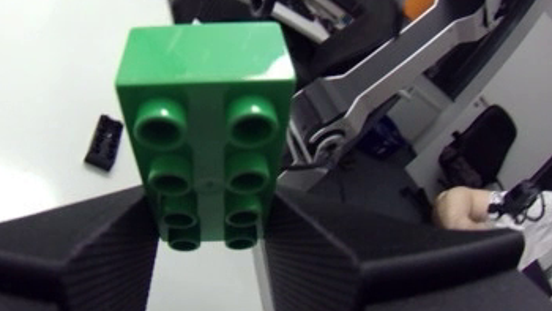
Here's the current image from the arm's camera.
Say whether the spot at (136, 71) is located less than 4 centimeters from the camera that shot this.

No.

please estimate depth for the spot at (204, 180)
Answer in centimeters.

Maybe 8.2 centimeters.

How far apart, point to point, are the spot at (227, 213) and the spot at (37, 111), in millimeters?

It comes to 351 millimeters.

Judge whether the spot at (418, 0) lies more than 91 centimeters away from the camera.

Yes.

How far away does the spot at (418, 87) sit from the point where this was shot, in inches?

Its depth is about 125.3 inches.

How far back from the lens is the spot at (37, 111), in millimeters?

331 millimeters or so.

